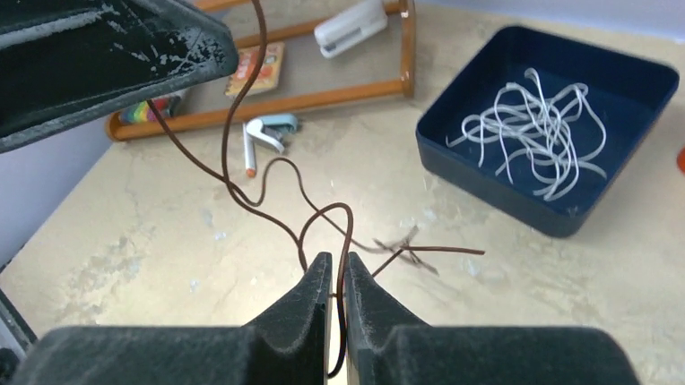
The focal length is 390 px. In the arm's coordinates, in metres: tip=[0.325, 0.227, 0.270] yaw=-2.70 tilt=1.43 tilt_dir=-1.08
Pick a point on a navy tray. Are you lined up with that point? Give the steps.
Navy tray: at (633, 83)
Spot straight below the gripper: (425, 366)
Gap right in the picture ≈ 0.244 m
Gap up in the picture ≈ 0.254 m
Picture right, in the arm's axes = (cos(yaw), sin(yaw)) = (cos(-2.70), sin(-2.70)) = (-0.904, -0.427)
Picture up, in the arm's axes = (-sin(yaw), cos(yaw)) = (0.427, -0.904)
Move = gap right × picture right + gap up × picture up = 0.244 × (-0.904, -0.427) + 0.254 × (0.427, -0.904) = (-0.112, -0.334) m
Goal = tip + move = (0.325, 0.227) + (-0.112, -0.334) = (0.213, -0.107) m
Distance to move = √((-0.112)² + (-0.334)²) = 0.352 m
Lined up (within 0.02 m)? 0.352 ≥ 0.02, so no
